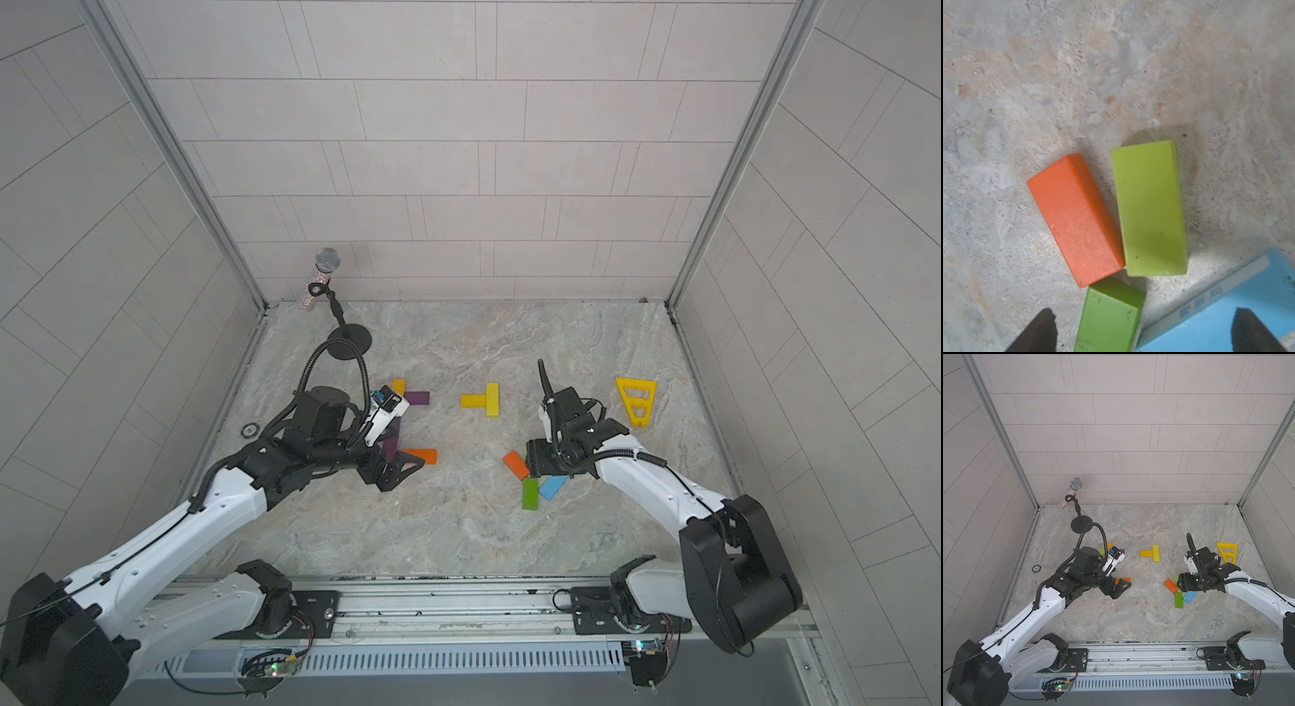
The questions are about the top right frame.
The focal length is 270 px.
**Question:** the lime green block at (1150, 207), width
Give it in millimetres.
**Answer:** Something like 31 millimetres.

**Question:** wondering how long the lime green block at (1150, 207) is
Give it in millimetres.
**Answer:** Somewhere around 61 millimetres.

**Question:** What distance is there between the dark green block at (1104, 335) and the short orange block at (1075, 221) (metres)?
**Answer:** About 0.06 metres, straight-line.

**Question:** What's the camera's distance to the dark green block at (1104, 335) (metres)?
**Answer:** It's about 0.14 metres away.

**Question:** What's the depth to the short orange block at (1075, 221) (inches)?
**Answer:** Estimated at 5 inches.

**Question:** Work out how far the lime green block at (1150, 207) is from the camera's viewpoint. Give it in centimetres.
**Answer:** Somewhere near 13 centimetres.

